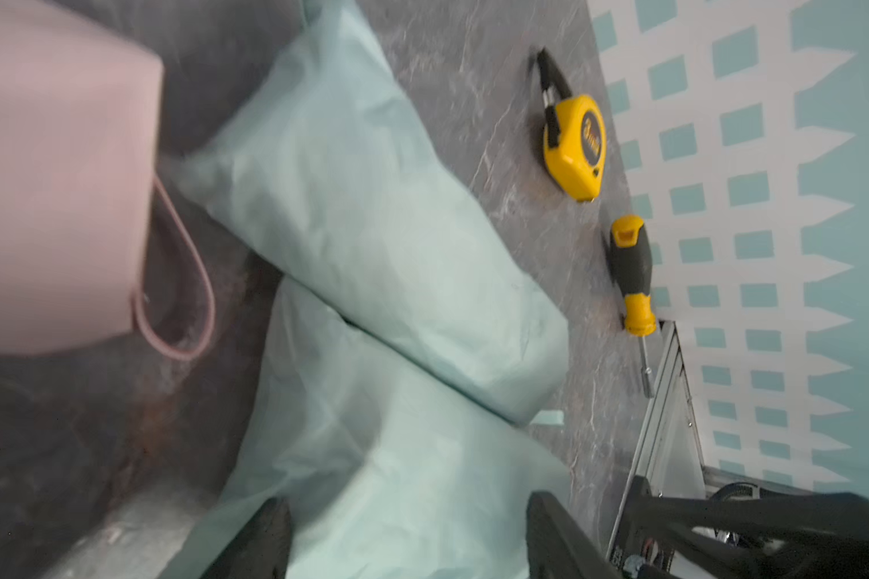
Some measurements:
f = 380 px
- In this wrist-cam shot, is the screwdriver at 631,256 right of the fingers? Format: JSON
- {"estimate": true}
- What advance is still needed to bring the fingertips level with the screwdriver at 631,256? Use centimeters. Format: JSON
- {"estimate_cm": 25.4}
